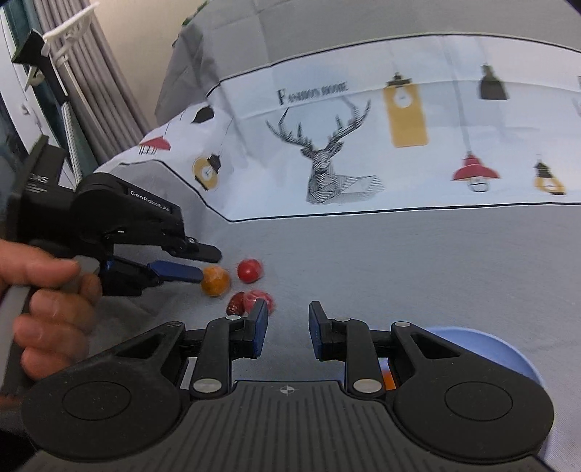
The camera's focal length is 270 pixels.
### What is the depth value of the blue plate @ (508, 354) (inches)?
5.9

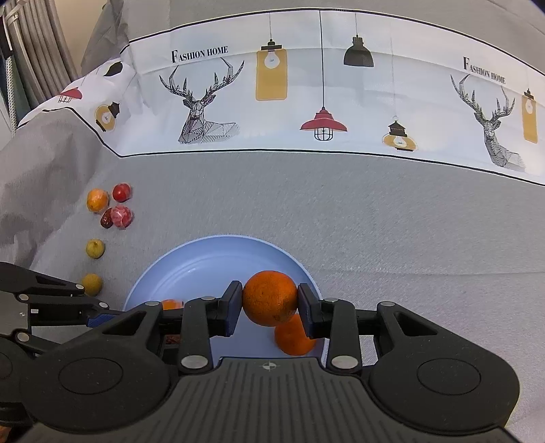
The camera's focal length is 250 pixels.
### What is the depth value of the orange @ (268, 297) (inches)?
5.2

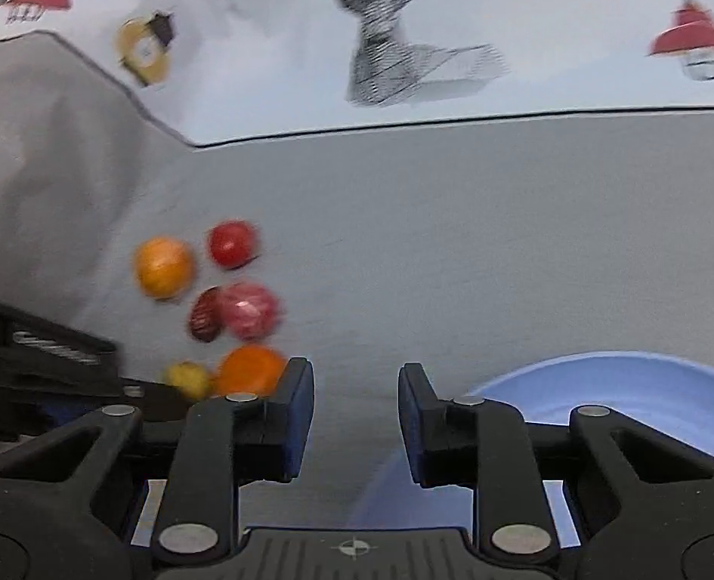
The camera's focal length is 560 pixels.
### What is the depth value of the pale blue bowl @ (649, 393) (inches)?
8.2

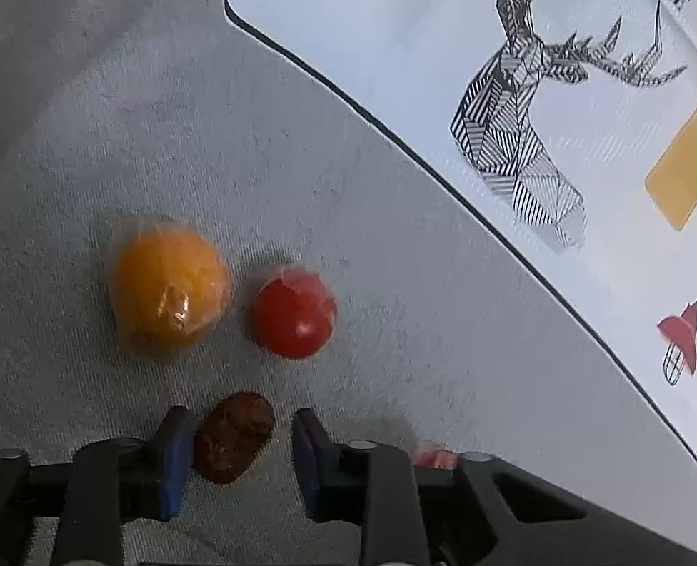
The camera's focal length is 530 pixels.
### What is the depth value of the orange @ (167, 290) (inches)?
5.8

